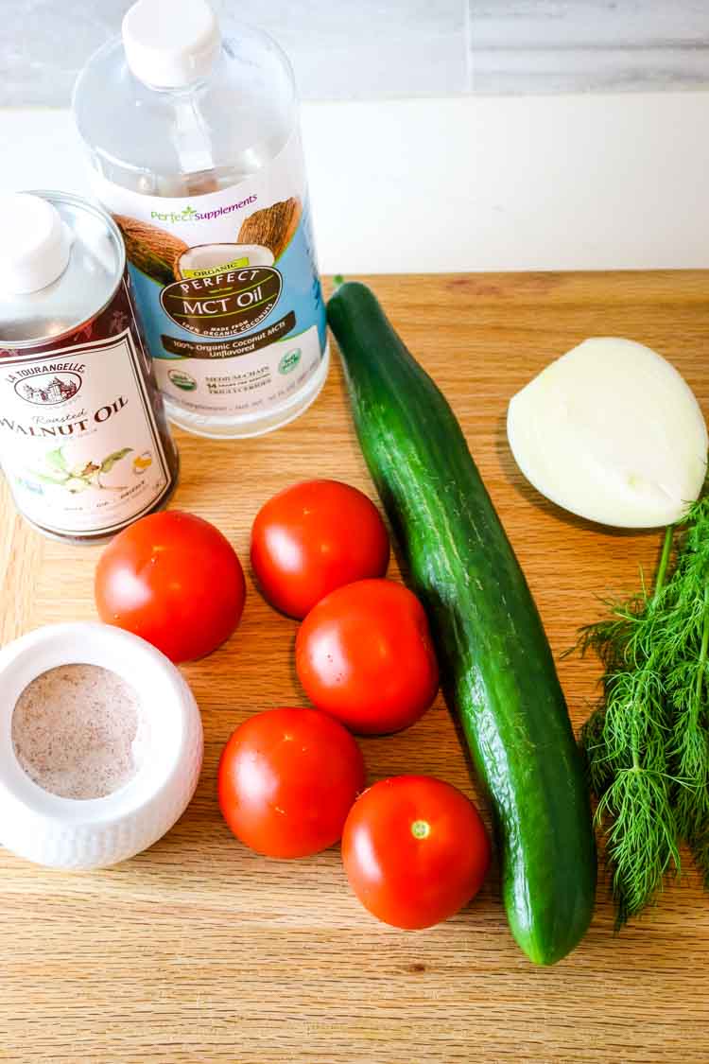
Tell me if point (x=4, y=735) is nearer to the camera than 43 cm. True or false? False
i need the depth for the dill sprig @ (x=633, y=748) About 75.7 cm
Along the viewing direction, how far away is the cucumber @ (x=476, y=628)? About 78.8 cm
What's the 3D distance the dill sprig @ (x=633, y=748) to the cucumber @ (x=476, y=628)? About 8.1 cm
Give me the depth of the red tomato @ (x=368, y=656). About 77.7 cm
Not the pixel distance, the real one: how far is the red tomato @ (x=368, y=656) from point (x=4, y=735)? About 14.7 cm
how much deeper in the frame is point (x=421, y=390) than point (x=651, y=824) About 12.1 cm
Estimate the distance between the camera and point (x=399, y=485). About 84.7 cm
